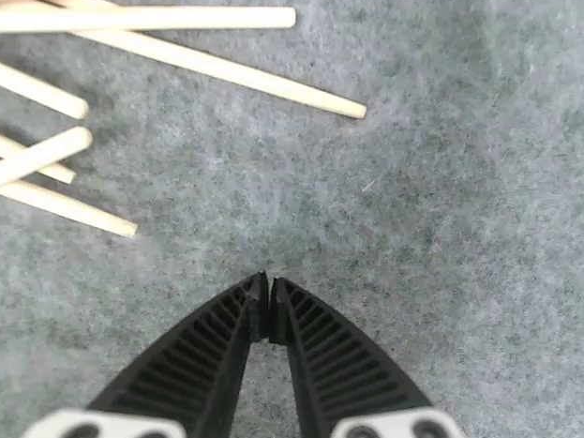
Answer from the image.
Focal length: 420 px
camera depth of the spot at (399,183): 13.9cm
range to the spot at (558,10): 14.3cm
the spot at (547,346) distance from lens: 15.6cm
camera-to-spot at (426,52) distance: 13.7cm
